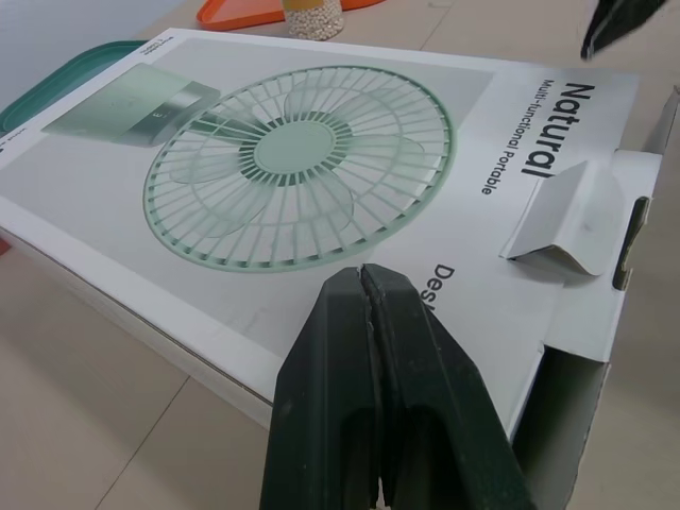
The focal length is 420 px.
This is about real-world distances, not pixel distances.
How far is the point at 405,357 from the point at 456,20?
1.241 ft

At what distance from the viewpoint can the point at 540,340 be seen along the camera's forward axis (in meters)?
0.086

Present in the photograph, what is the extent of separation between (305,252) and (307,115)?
0.066m

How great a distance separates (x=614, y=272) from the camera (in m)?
0.094

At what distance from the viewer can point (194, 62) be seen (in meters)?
0.201

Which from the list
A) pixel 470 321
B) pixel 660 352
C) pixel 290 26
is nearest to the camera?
pixel 470 321

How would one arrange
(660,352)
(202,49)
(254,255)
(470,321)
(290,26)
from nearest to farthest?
(470,321) < (254,255) < (660,352) < (202,49) < (290,26)

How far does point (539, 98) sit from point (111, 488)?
0.212 m

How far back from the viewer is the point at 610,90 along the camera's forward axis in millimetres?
131

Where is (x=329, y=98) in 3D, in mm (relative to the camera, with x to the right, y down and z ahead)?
(-4, -60, 158)

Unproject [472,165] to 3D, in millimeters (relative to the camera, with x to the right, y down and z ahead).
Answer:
(38, -27, 122)

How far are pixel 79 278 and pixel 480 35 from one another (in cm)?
33.9

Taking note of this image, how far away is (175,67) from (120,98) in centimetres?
3.0

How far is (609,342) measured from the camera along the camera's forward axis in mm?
83

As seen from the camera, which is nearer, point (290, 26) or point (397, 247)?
point (397, 247)

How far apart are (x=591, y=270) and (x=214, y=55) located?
189mm

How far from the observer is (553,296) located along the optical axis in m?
0.092

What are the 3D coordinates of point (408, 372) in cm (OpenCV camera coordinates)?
(1.0, 1.8, 6.3)

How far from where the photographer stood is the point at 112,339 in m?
0.209

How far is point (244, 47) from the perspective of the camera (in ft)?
0.659

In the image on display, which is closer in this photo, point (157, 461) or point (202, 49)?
point (157, 461)

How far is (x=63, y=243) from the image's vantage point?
0.134 meters
